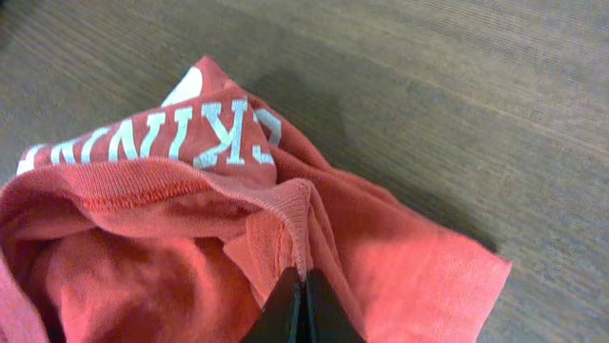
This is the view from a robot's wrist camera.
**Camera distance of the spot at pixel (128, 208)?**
The camera is 13.9 cm from the spot at pixel (128, 208).

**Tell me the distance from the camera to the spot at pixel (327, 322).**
Roughly 6.1 cm from the viewpoint.

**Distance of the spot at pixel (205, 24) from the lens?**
Estimated at 23.0 cm.

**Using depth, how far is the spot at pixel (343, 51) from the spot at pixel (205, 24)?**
They're about 10.8 cm apart.

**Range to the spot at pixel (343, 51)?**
I'd estimate 20.1 cm.

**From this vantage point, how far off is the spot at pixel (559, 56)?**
The camera is 17.2 cm from the spot at pixel (559, 56).

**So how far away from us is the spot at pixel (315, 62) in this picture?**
Maybe 20.3 cm.

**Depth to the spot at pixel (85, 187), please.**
Around 13.5 cm.

